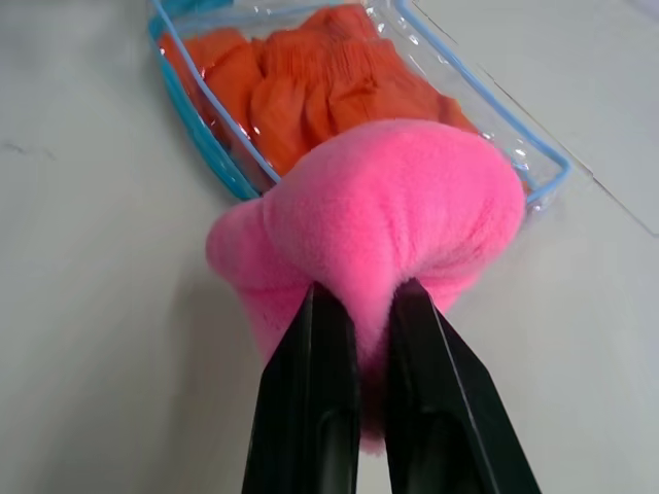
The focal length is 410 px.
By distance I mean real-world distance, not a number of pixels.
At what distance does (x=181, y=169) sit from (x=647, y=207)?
0.331m

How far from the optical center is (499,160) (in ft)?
0.309

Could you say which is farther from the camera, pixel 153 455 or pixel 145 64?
pixel 145 64

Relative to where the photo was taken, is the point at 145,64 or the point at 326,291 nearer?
the point at 326,291

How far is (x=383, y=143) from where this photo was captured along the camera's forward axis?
0.080m

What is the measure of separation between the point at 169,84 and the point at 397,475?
0.242m

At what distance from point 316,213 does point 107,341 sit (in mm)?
131

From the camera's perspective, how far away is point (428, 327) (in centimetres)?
6.4

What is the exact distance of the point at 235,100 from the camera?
242 mm

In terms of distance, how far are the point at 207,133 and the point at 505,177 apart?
0.576 feet

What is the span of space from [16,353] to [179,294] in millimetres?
62

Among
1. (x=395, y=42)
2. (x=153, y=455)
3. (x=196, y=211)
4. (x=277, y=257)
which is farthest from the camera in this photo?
(x=395, y=42)

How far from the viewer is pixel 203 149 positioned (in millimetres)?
223

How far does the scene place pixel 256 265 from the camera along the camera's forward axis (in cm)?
10.1

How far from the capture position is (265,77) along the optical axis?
0.820 ft

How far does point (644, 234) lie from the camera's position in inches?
11.13

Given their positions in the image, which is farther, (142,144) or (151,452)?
(142,144)

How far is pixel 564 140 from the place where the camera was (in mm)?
323

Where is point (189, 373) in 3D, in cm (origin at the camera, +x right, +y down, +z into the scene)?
(-5.4, 5.1, 16.3)

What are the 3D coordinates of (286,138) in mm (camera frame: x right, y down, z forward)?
(-21, -62, 233)

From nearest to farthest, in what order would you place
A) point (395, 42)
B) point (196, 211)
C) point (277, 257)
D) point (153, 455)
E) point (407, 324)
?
1. point (407, 324)
2. point (277, 257)
3. point (153, 455)
4. point (196, 211)
5. point (395, 42)

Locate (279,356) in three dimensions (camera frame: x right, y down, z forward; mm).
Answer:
(-7, 17, 63)

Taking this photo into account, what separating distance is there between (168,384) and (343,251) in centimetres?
12.2
